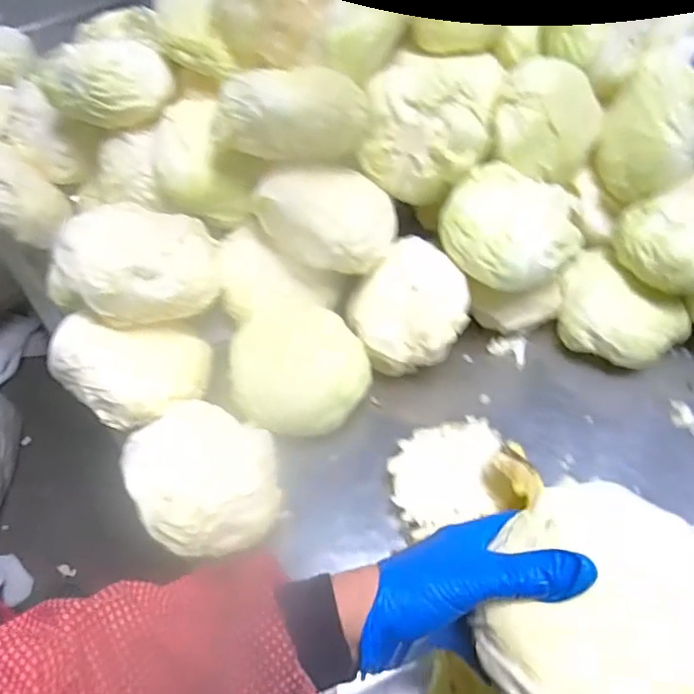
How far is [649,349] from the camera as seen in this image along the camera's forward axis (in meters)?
0.655

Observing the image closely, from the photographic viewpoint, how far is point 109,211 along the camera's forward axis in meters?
0.595

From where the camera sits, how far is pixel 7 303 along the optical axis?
156.9 centimetres

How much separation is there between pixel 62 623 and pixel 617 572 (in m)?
0.275

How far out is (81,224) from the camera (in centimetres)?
58.2

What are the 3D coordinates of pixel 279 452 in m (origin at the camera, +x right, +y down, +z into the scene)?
(-0.072, 0.112, 0.624)

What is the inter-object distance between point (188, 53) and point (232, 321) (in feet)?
1.045

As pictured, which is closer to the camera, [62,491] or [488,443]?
[488,443]

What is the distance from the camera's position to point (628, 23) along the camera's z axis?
669mm

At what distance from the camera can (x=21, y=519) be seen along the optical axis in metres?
1.418

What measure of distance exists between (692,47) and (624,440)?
45.9cm

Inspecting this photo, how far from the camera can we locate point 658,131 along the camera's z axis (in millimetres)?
628

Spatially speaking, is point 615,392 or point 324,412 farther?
point 615,392

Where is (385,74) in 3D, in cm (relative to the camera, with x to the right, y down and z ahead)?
(4.0, -28.8, 62.0)

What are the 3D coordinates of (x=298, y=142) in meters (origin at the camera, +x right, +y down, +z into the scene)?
(-0.049, -0.206, 0.592)

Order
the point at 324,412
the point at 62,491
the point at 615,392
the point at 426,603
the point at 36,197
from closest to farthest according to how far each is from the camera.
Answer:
the point at 426,603 → the point at 324,412 → the point at 615,392 → the point at 36,197 → the point at 62,491

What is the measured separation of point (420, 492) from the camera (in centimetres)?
59.5

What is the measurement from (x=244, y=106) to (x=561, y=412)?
0.484 metres

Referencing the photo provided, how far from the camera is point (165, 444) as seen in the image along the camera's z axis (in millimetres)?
532

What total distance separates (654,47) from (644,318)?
0.334m

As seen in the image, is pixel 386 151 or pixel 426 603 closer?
pixel 426 603

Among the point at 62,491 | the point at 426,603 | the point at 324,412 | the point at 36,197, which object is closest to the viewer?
the point at 426,603

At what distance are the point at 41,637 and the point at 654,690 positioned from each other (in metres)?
0.288
